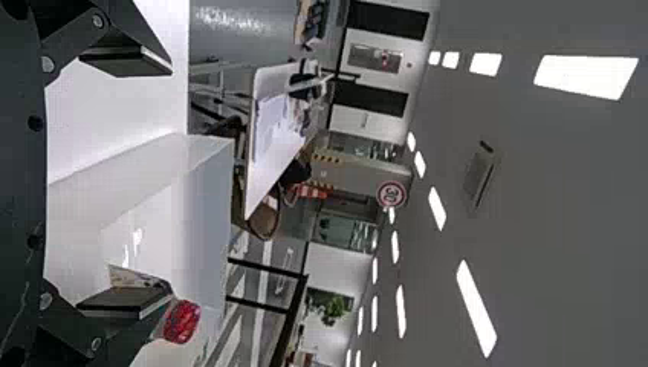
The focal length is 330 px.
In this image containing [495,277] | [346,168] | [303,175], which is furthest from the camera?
[346,168]

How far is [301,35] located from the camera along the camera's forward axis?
470.4cm

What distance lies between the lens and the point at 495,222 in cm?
362.5

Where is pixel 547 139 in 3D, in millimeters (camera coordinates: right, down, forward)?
(2010, -382, 2952)

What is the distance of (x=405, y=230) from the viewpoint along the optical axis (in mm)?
8185

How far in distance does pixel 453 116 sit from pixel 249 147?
5.75 metres

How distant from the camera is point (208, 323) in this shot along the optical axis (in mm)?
587

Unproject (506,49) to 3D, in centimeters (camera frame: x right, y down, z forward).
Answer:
(240.6, -175.5, 433.5)

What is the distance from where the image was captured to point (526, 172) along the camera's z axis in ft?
10.51

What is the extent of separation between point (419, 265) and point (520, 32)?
13.645 ft

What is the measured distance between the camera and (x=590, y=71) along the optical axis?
100.25 inches

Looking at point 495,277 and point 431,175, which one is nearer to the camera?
point 495,277

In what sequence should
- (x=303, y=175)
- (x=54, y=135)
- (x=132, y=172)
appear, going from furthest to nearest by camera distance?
(x=303, y=175), (x=132, y=172), (x=54, y=135)

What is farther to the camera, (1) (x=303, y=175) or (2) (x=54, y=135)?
(1) (x=303, y=175)

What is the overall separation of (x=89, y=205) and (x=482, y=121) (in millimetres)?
5109

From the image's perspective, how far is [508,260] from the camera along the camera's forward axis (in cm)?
319.9

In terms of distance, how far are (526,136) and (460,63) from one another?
3.68 m

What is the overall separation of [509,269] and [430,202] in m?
3.35

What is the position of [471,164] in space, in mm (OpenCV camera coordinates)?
(2006, -245, 4502)

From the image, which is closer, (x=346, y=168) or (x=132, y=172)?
(x=132, y=172)

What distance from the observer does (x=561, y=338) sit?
228.5cm

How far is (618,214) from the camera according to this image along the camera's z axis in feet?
6.69

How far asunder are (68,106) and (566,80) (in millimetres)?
3522
